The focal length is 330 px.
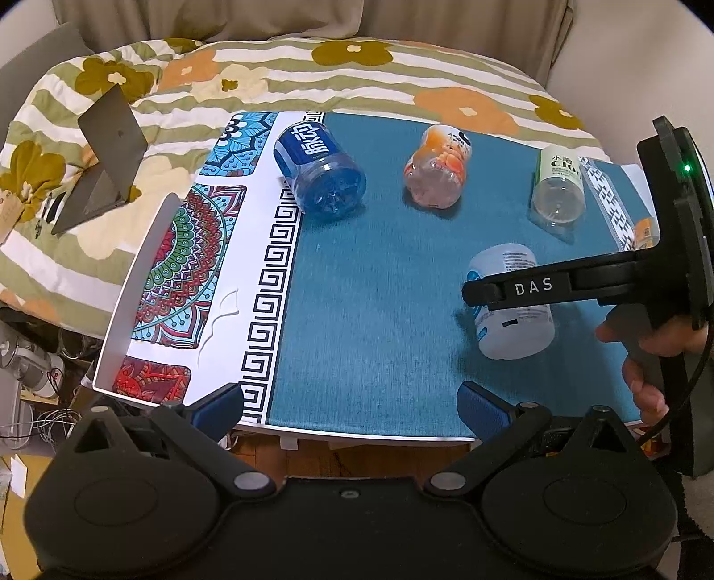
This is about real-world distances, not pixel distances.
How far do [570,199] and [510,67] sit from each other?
126.1cm

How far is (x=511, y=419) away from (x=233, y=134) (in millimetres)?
436

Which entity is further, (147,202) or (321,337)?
(147,202)

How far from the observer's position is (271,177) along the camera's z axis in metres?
0.338

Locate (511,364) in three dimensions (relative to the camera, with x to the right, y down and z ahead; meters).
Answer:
(0.136, 0.047, 0.255)

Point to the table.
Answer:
(285,439)

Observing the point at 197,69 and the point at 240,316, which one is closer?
the point at 240,316

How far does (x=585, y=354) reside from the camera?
0.856ft

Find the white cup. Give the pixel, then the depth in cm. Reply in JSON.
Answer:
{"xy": [518, 338], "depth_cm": 21.9}

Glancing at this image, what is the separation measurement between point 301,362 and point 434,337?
10.8 centimetres

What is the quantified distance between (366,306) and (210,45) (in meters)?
1.338

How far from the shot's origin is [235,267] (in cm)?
28.4

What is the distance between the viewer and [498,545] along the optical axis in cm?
4.1

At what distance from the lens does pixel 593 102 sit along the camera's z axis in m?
0.843

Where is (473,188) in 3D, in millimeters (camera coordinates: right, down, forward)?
(141, -138, 346)

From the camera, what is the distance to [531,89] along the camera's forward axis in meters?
0.908

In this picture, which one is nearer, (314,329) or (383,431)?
(383,431)

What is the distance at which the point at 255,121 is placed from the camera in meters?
0.390

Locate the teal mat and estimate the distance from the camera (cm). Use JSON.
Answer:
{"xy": [379, 290], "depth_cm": 28.1}

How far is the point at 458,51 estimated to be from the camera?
1034 millimetres
